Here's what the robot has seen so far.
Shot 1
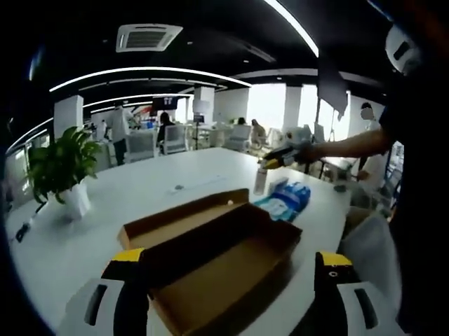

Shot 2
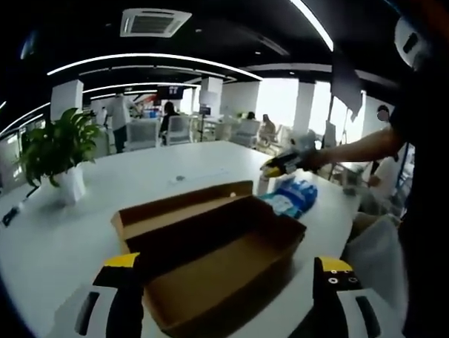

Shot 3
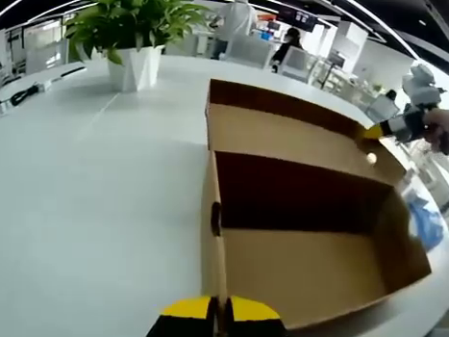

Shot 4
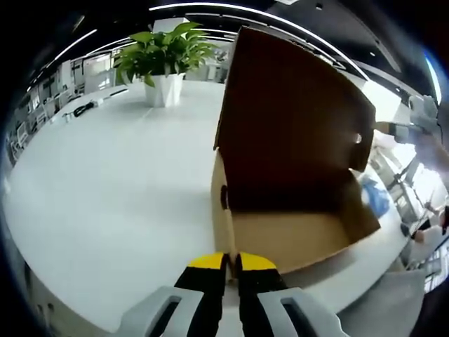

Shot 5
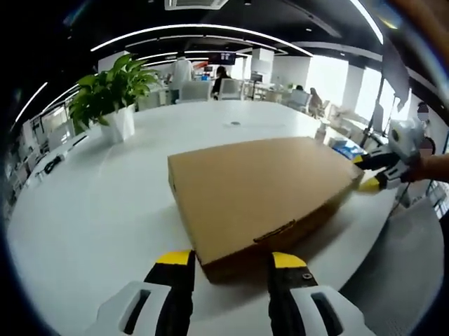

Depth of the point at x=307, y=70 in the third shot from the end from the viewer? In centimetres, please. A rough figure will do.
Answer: Approx. 227 cm.
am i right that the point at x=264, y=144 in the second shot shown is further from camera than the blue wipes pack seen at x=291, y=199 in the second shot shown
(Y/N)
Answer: Y.
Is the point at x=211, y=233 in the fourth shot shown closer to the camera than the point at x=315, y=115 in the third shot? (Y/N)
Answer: Y.
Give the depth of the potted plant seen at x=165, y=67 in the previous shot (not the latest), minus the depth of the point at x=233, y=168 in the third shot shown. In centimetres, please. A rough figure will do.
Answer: 12 cm.
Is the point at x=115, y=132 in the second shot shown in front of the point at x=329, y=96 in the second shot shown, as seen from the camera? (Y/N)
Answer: Y.
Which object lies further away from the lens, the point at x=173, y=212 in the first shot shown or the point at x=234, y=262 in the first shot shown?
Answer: The point at x=173, y=212 in the first shot shown.
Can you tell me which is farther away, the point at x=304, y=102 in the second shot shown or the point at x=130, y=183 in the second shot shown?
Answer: The point at x=304, y=102 in the second shot shown.
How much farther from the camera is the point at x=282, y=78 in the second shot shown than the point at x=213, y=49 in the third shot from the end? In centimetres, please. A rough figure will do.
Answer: 185 cm.
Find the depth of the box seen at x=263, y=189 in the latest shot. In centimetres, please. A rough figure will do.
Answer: Approx. 14 cm.
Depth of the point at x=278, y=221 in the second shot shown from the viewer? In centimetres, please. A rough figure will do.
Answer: Approx. 31 cm.
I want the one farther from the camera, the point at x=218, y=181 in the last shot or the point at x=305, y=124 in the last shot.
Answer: The point at x=305, y=124 in the last shot.
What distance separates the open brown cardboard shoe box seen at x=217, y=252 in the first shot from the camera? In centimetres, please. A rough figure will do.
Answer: Approx. 32 cm.
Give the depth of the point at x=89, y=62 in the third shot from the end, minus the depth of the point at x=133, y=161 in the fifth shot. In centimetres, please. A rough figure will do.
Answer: 43 cm.
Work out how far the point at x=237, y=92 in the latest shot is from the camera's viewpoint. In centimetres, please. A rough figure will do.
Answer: Approx. 229 cm.
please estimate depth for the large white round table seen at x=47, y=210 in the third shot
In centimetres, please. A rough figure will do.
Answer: Approx. 19 cm.
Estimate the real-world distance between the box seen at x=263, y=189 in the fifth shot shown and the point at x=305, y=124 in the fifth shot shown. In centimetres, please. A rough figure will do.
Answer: Approx. 78 cm.
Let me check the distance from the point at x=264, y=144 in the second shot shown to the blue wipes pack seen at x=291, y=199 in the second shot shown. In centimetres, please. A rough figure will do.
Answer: Approx. 412 cm.
